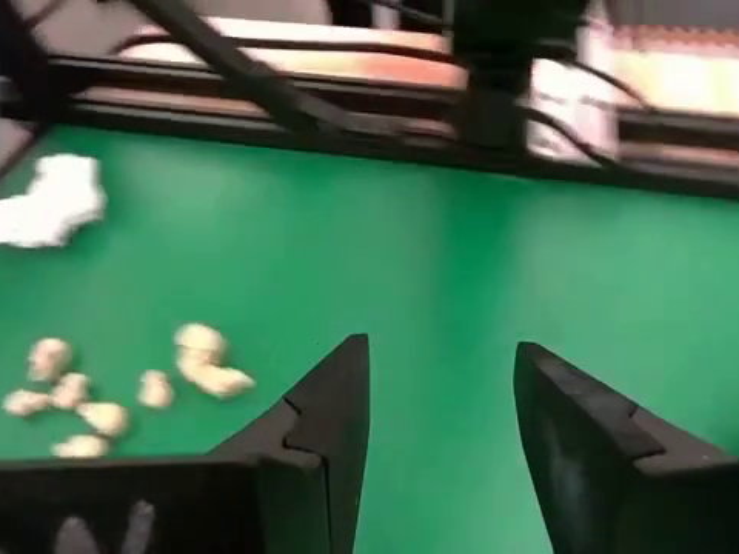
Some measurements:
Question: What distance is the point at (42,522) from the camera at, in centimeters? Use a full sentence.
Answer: The distance from the camera to the point at (42,522) is 3.9 centimeters.

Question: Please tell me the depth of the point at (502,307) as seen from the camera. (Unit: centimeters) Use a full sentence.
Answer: The z-distance from the camera to the point at (502,307) is 29.7 centimeters.

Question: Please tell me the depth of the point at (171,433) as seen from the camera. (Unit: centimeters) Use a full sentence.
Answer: The depth of the point at (171,433) is 27.0 centimeters.

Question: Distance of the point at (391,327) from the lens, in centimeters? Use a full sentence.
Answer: The range from the camera to the point at (391,327) is 29.5 centimeters.

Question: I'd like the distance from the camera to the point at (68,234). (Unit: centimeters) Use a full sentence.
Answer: In this image, the depth of the point at (68,234) is roughly 35.5 centimeters.

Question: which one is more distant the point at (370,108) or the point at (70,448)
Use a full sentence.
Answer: When the point at (370,108) and the point at (70,448) are compared by camera distance, the farther is the point at (370,108).

